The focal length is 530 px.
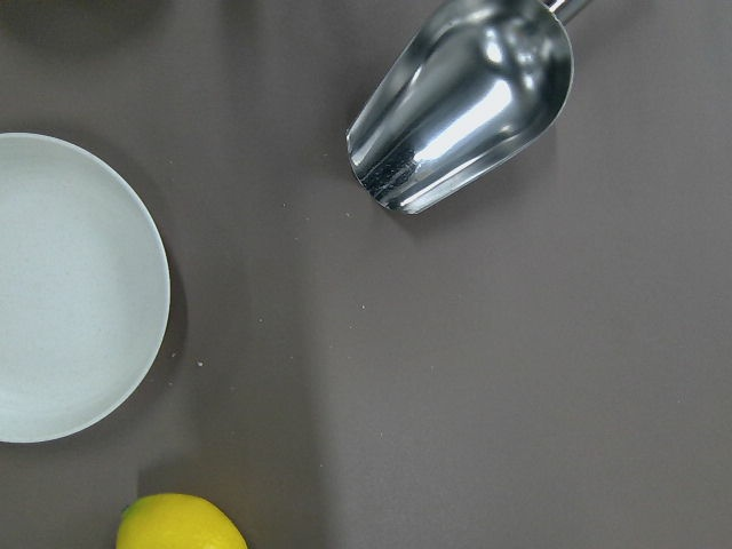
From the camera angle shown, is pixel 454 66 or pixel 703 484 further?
pixel 703 484

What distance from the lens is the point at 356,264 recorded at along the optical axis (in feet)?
1.175

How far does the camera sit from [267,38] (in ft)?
1.172

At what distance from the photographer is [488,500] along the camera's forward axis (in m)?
0.358

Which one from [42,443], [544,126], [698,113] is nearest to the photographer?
[544,126]

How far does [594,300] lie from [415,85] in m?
0.183

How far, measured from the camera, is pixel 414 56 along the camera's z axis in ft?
1.061

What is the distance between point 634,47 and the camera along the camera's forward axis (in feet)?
1.140

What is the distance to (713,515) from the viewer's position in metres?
0.353

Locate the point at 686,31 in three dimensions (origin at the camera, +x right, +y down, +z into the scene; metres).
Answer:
(0.210, -0.159, 0.346)

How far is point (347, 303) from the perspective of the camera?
0.359m

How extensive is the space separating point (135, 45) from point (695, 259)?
0.403m

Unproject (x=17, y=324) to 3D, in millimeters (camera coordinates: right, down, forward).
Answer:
(-243, 36, 366)

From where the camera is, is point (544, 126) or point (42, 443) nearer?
point (544, 126)

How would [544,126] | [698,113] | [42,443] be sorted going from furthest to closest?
1. [42,443]
2. [698,113]
3. [544,126]

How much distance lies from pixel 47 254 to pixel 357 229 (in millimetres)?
215

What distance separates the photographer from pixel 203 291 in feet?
1.191

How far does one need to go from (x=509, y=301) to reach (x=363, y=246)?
4.13 inches

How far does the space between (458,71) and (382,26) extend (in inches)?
2.67

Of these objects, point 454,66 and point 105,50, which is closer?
point 454,66

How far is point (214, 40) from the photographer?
0.359 metres

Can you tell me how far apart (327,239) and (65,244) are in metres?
0.181

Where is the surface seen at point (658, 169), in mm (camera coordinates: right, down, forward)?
(192, -68, 349)
